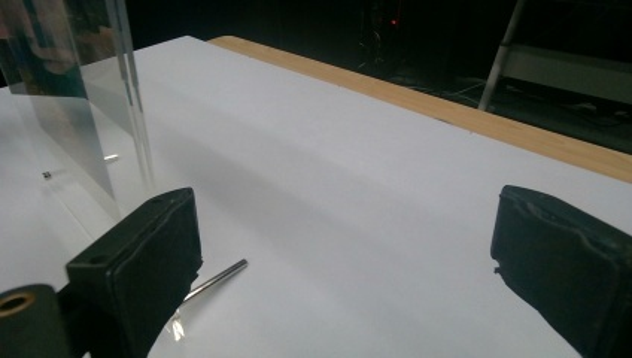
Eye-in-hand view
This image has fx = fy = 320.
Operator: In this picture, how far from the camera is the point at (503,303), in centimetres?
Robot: 22.9 centimetres
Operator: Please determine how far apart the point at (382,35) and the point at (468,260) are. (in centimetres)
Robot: 188.7 centimetres
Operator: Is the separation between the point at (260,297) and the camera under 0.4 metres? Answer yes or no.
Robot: yes
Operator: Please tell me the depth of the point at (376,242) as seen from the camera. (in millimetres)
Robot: 269 millimetres
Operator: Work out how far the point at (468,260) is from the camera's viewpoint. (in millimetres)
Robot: 256 millimetres
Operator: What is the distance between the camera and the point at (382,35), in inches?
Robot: 74.2 inches
